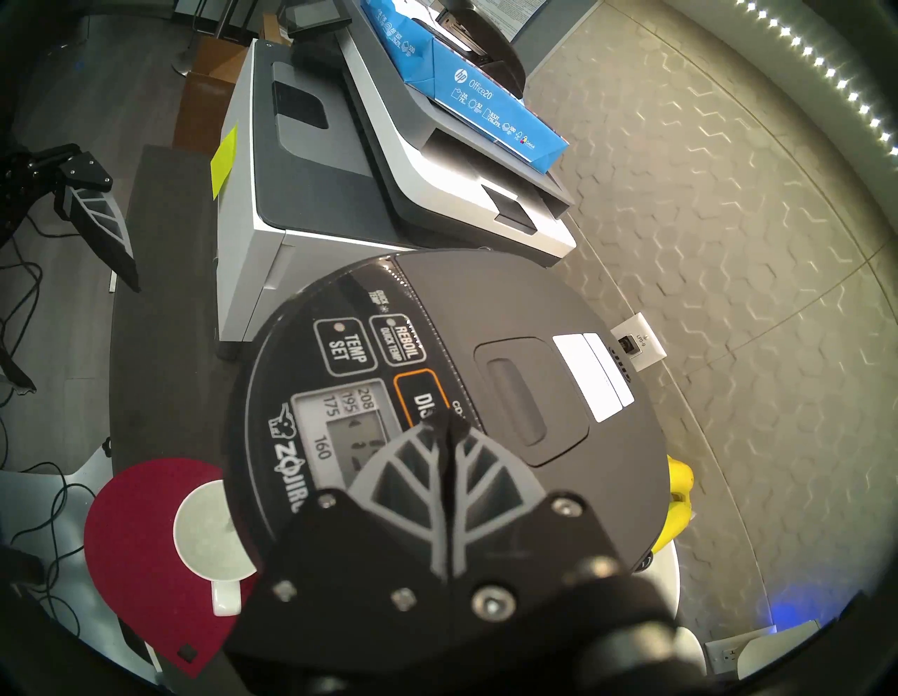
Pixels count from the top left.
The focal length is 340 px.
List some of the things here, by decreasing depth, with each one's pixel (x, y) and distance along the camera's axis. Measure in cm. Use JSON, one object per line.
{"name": "cardboard box", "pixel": [272, 31], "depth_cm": 152.6}
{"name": "cardboard box", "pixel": [208, 88], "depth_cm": 123.6}
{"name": "white wall outlet", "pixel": [635, 335], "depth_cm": 49.1}
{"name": "yellow sticky note", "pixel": [221, 164], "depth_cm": 38.6}
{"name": "white and gray printer", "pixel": [339, 161], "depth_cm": 34.8}
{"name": "blue HP paper package", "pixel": [423, 61], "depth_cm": 27.0}
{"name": "white mug", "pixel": [206, 540], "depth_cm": 23.5}

